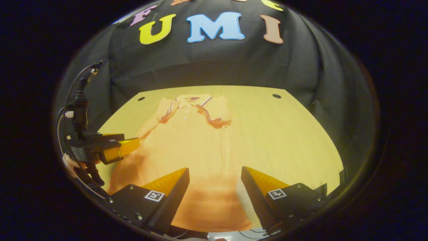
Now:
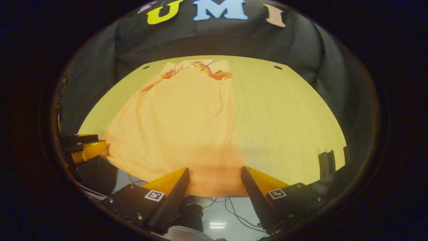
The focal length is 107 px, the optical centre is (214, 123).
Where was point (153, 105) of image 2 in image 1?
[154, 160]
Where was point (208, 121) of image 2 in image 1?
[211, 182]
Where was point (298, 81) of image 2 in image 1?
[298, 110]
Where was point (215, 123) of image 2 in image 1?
[218, 185]
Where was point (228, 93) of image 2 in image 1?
[229, 147]
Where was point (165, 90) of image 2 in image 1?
[163, 140]
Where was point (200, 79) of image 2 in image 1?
[198, 126]
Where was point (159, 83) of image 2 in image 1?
[156, 130]
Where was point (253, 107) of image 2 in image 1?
[254, 162]
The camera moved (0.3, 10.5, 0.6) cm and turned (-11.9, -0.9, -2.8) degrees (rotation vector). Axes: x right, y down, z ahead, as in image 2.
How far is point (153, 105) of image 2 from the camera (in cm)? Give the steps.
Same point in image 1: (154, 160)
Lens distortion: too large to triangulate
Depth: about 24.6 cm
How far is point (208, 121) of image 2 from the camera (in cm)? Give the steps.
Same point in image 1: (211, 182)
Lens distortion: too large to triangulate
Depth: about 21.5 cm
